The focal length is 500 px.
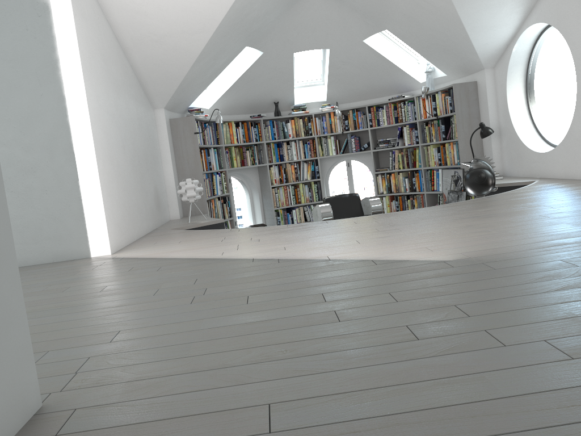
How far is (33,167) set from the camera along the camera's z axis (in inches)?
159

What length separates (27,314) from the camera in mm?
2425

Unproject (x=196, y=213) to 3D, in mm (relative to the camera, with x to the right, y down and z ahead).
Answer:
(-1318, 151, 7017)

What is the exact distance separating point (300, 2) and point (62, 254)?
4715mm

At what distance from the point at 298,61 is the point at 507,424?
21593 mm

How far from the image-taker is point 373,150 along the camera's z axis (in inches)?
338

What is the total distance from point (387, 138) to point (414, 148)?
28.3 inches

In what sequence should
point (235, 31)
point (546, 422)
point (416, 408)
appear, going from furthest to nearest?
point (235, 31), point (416, 408), point (546, 422)

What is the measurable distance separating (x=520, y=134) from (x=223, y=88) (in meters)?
4.31

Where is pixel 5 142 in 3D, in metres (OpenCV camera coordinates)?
(-2.28, -0.49, 4.02)

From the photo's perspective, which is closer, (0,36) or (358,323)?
(358,323)

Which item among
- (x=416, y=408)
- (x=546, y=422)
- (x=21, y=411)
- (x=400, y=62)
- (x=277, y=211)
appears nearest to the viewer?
(x=546, y=422)

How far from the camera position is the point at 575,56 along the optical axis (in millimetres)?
5082

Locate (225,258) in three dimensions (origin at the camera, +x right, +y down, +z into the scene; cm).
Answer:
(-43, 36, 329)

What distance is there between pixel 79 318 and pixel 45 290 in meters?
0.90

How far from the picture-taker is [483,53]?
21.1 feet

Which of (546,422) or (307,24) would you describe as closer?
(546,422)

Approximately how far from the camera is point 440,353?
137 centimetres

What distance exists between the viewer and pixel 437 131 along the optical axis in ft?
25.4

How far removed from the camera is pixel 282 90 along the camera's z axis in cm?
849

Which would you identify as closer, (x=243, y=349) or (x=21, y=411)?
(x=21, y=411)

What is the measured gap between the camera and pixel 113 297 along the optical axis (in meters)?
2.57

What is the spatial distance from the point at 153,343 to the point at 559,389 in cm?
126
